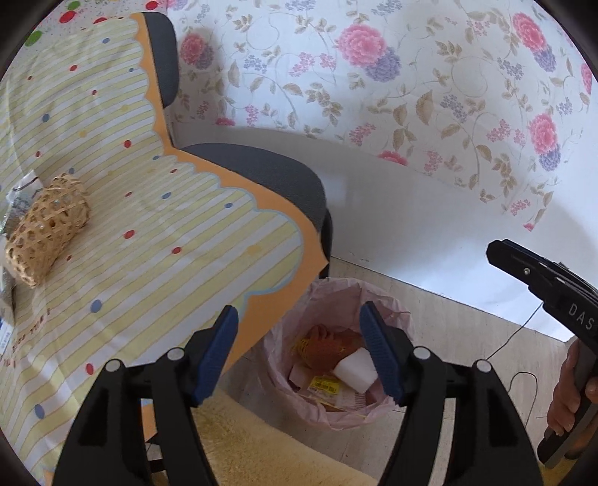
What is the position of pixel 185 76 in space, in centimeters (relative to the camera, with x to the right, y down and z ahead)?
(-35.9, -56.0, 50.5)

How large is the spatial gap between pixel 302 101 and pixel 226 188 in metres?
0.383

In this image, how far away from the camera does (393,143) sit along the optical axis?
478 mm

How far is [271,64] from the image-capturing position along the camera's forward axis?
17.09 inches

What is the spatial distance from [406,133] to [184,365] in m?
0.576

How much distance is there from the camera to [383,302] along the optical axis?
409 millimetres

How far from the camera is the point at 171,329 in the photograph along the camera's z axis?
0.495 feet

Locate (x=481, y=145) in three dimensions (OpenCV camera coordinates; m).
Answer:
(0.432, -0.253, 0.372)

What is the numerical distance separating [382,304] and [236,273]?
12.39 inches

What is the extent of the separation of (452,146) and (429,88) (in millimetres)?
149

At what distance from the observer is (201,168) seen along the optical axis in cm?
30.5

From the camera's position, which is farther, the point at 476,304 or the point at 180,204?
the point at 476,304

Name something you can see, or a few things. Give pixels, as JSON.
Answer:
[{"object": "orange net bag", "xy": [329, 345]}]

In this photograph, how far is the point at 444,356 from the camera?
23.67 inches

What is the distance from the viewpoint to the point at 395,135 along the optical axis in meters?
0.462

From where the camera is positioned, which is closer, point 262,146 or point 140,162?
point 140,162

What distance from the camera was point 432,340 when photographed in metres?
0.638

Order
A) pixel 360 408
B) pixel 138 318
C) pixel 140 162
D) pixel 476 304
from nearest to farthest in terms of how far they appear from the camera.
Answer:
1. pixel 138 318
2. pixel 360 408
3. pixel 140 162
4. pixel 476 304
